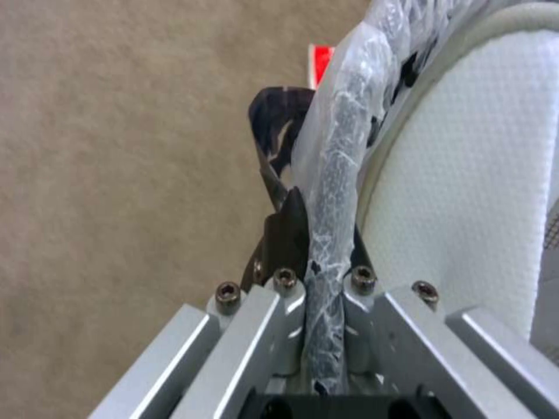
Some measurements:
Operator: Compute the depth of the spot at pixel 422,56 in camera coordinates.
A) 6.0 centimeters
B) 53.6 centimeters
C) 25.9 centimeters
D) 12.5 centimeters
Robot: D
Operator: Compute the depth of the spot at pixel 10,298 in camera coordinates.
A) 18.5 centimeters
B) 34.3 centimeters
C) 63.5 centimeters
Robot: B
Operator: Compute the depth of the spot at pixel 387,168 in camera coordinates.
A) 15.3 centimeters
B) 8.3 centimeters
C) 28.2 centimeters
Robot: A
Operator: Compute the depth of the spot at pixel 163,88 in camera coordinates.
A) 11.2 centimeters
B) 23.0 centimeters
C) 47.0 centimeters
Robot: C
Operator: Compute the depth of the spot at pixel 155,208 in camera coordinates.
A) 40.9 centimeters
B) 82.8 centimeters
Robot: A
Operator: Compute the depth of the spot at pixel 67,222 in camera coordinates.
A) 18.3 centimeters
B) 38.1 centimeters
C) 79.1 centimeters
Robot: B
